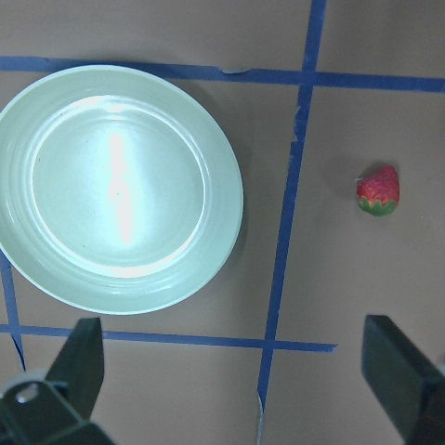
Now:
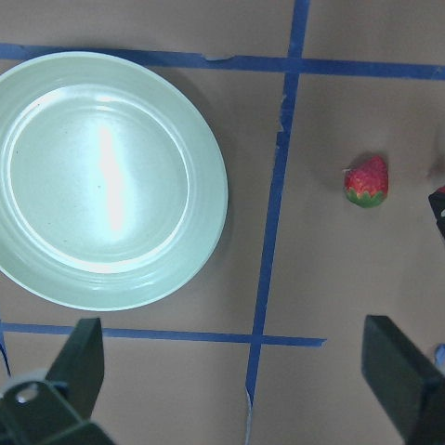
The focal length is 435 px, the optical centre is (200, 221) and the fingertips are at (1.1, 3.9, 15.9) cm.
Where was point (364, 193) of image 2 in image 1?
[376, 201]
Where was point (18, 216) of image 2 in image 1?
[38, 222]
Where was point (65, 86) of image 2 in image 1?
[87, 98]
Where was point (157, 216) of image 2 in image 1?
[173, 223]
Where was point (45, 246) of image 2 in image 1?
[65, 251]
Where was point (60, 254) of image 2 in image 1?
[79, 258]
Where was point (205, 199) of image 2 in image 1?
[220, 206]
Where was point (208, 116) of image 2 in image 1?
[224, 126]
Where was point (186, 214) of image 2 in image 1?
[201, 220]
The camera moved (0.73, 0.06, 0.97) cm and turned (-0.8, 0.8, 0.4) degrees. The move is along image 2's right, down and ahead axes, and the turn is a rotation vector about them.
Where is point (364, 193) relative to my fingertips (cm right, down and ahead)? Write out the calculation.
In image 1: (376, 201)
Lens distortion: small
Without the rotation = (376, 201) rotated by (0.8, -0.8, -0.4) degrees = (369, 194)
Parallax in x = 369 − 364 = 5 px, too small to triangulate
Estimated depth ≈ 30.6 cm
Right of the camera = (x − centre x) × depth ÷ focal length = (364 − 200) × 30.6 ÷ 435 = 11.5 cm
Down from the camera = (y − centre y) × depth ÷ focal length = (193 − 221) × 30.6 ÷ 435 = -2.0 cm
Offset = (right, down, depth) − fingertips = (11.5, -2.0, 30.6) − (1.1, 3.9, 15.9) = (10.4, -5.9, 14.7) cm
Would the fingertips close on that exact spot? no
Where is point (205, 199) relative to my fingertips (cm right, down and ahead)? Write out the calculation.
In image 1: (220, 206)
Lens distortion: small
Without the rotation = (220, 206) rotated by (0.8, -0.8, -0.4) degrees = (214, 200)
Parallax in x = 214 − 205 = 9 px, too small to triangulate
Estimated depth ≈ 32.4 cm
Right of the camera = (x − centre x) × depth ÷ focal length = (205 − 200) × 32.4 ÷ 435 = 0.4 cm
Down from the camera = (y − centre y) × depth ÷ focal length = (199 − 221) × 32.4 ÷ 435 = -1.6 cm
Offset = (right, down, depth) − fingertips = (0.4, -1.6, 32.4) − (1.1, 3.9, 15.9) = (-0.7, -5.5, 16.5) cm
Would the fingertips close on that exact spot? no
